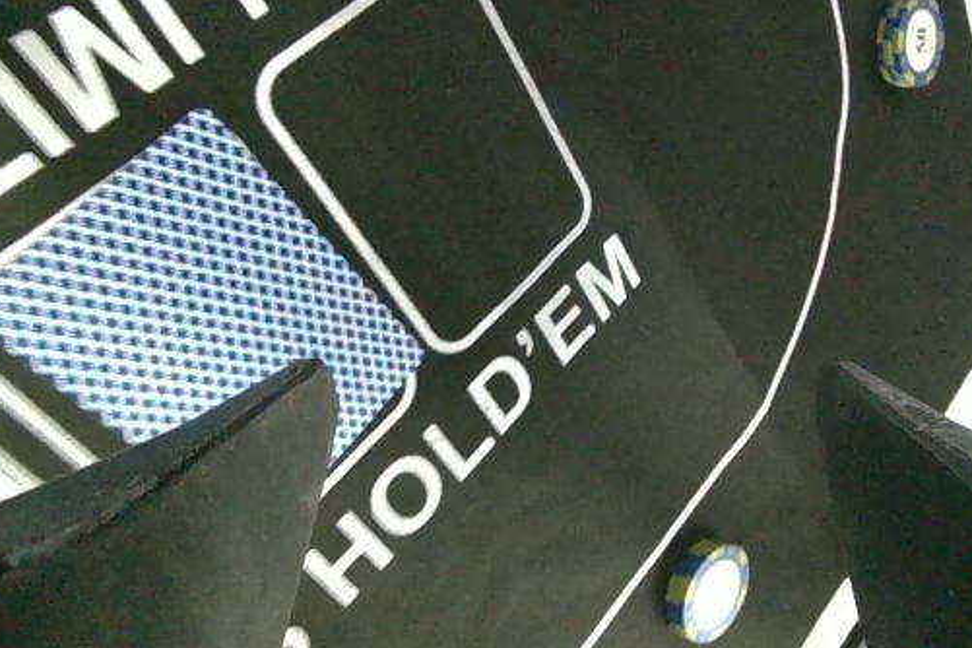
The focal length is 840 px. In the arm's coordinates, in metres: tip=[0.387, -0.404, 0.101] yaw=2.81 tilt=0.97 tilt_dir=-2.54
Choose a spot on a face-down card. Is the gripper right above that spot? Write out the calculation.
Face-down card: at (179, 280)
Spot straight below the gripper: (345, 309)
Error right in the picture ≈ -0.039 m
Error up in the picture ≈ 0.012 m
Picture right, in the arm's axes = (cos(yaw), sin(yaw)) = (cos(2.81), sin(2.81)) = (-0.946, 0.326)
Picture up, in the arm's axes = (-sin(yaw), cos(yaw)) = (-0.326, -0.946)
Move = error right × picture right + error up × picture up = -0.039 × (-0.946, 0.326) + 0.012 × (-0.326, -0.946) = (0.033, -0.024) m
Target = tip + move = (0.387, -0.404) + (0.033, -0.024) = (0.420, -0.428) m
Distance to move = √(0.033² + (-0.024)²) = 0.041 m
Lined up (within 0.02 m)? 0.041 ≥ 0.02, so no
